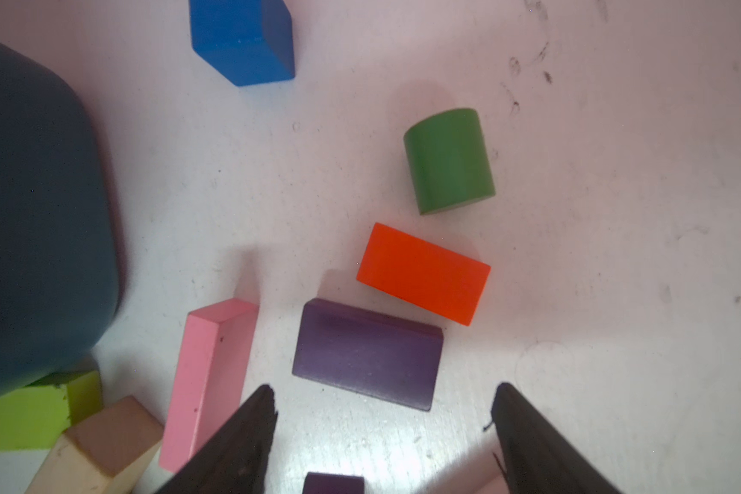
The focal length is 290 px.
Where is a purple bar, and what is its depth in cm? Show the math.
Position in the image: (373, 354)
Edges: (298, 336), (437, 370)
Apparent span = sqrt((437 - 298)^2 + (370 - 336)^2) = 143 px
Real span: about 6.1 cm
Distance from the camera = focal length * real span / apparent span = 290 * 6.1 / 143 = 12.4 cm
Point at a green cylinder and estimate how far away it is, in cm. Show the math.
Position in the image: (444, 142)
Edges: (409, 168), (486, 151)
Apparent span = sqrt((486 - 409)^2 + (168 - 151)^2) = 79 px
Real span: about 2.9 cm
Distance from the camera = focal length * real span / apparent span = 290 * 2.9 / 79 = 10.6 cm
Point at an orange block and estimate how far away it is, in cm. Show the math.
Position in the image: (433, 277)
Edges: (365, 252), (480, 296)
Apparent span = sqrt((480 - 365)^2 + (296 - 252)^2) = 123 px
Real span: about 5.1 cm
Distance from the camera = focal length * real span / apparent span = 290 * 5.1 / 123 = 12.0 cm
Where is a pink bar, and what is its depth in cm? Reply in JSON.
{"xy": [219, 330], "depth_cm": 11.7}
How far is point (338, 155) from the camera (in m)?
0.14
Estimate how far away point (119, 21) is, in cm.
15.1
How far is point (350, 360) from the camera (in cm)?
12.5
